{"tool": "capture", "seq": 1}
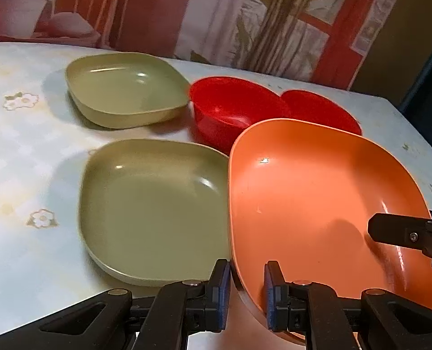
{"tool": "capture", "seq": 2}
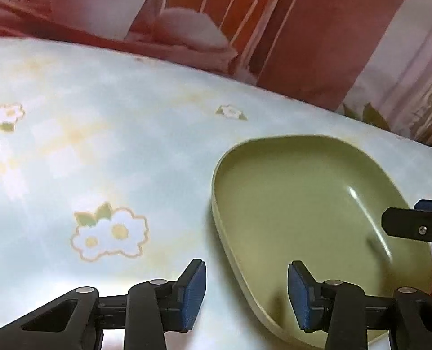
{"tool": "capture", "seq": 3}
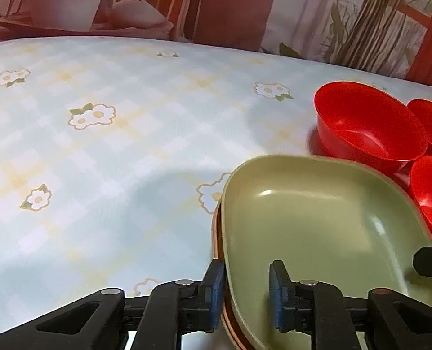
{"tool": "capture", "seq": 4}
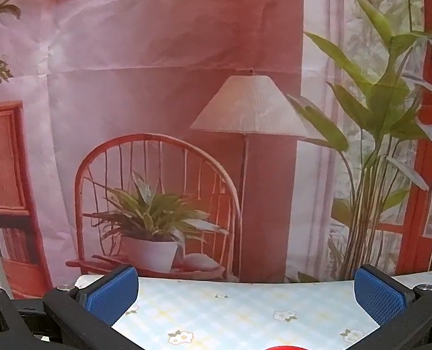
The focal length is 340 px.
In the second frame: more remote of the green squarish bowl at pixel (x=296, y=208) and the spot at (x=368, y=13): the spot at (x=368, y=13)
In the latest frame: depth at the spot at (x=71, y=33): 67.6 cm
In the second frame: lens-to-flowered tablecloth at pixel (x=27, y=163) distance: 20.5 cm
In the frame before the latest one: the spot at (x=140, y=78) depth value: 35.8 cm
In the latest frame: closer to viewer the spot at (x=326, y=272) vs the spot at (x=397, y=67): the spot at (x=397, y=67)
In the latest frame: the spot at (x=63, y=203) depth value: 79.9 cm
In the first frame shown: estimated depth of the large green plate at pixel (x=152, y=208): 30.8 cm
